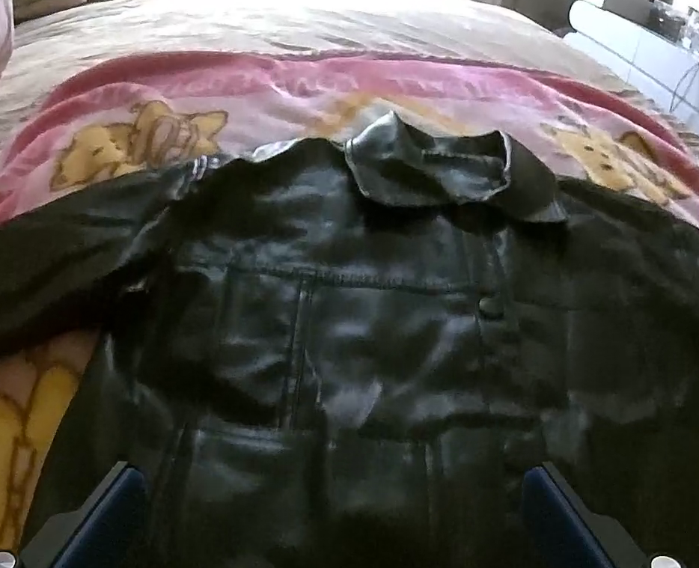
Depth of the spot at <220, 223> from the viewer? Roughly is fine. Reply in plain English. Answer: Seen from the camera, the spot at <220, 223> lies at a depth of 32 centimetres.
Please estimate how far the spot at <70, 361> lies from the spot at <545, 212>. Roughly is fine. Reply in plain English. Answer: Measured point to point, the spot at <70, 361> and the spot at <545, 212> are 37 centimetres apart.
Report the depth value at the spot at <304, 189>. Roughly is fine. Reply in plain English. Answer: Measured from the camera, the spot at <304, 189> is 36 centimetres away.
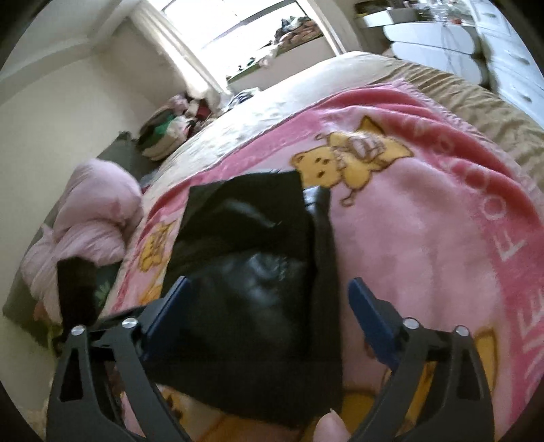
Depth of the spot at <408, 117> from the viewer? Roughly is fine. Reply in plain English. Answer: Seen from the camera, the spot at <408, 117> lies at a depth of 24 centimetres.
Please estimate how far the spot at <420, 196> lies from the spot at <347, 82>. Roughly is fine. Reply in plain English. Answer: Measured point to point, the spot at <420, 196> and the spot at <347, 82> are 61 centimetres apart.
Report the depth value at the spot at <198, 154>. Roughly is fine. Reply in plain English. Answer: Measured from the camera, the spot at <198, 154> is 104 centimetres away.
